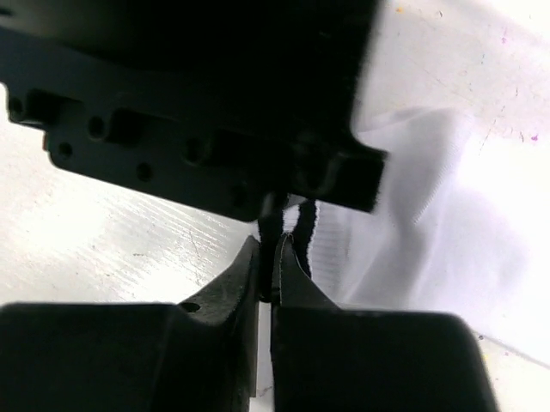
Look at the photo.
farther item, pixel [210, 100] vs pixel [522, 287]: Pixel [522, 287].
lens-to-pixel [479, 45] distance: 18 cm.
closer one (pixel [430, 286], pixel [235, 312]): Pixel [235, 312].
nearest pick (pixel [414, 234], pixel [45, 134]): Pixel [45, 134].
